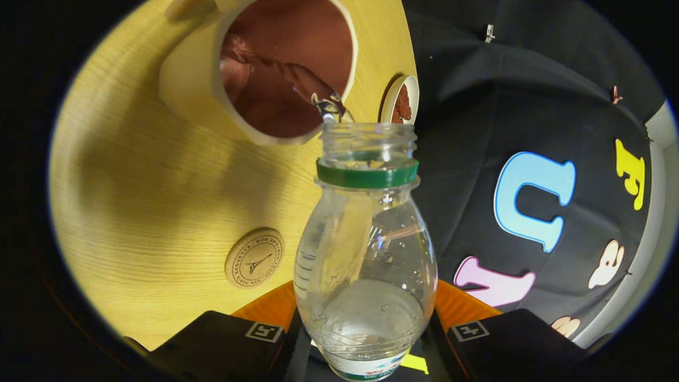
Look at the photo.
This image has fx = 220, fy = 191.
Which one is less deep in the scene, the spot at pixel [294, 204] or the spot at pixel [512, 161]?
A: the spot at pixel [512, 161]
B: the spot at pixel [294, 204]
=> B
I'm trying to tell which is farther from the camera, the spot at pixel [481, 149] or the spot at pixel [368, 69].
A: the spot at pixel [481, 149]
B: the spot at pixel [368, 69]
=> A
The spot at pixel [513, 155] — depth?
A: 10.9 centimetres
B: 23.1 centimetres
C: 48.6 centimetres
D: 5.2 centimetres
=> C
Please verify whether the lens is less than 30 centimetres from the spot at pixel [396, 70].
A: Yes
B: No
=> B
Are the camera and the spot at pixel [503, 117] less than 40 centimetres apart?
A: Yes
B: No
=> B
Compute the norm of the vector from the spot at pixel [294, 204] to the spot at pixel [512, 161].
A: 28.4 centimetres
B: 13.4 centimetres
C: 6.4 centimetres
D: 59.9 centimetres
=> D
